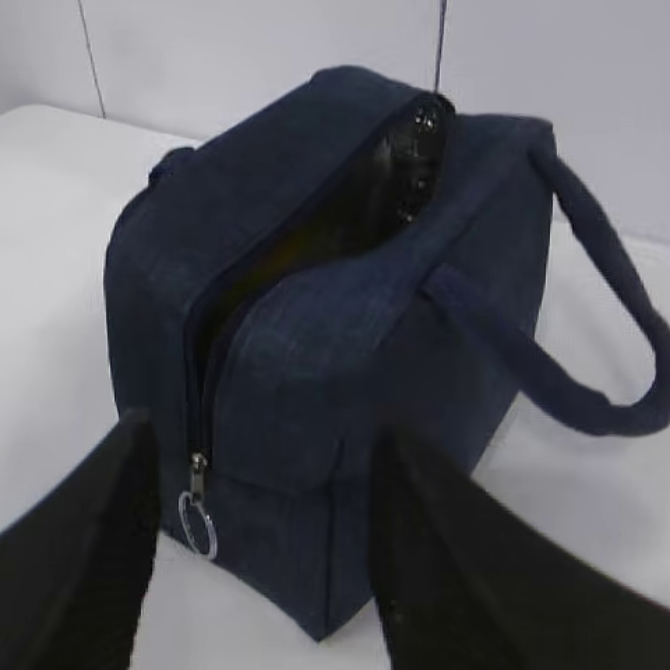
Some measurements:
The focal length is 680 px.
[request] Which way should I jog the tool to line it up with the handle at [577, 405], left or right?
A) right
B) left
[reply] A)
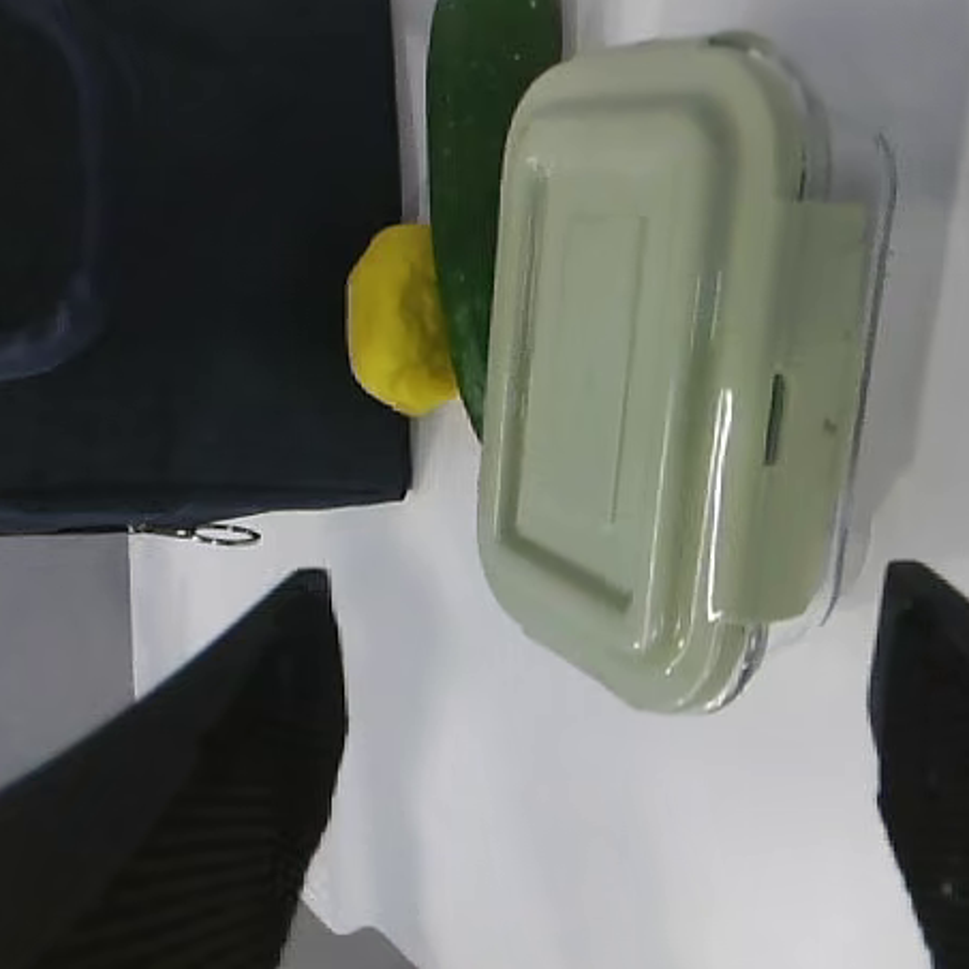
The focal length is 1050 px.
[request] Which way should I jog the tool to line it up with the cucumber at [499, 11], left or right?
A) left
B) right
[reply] A)
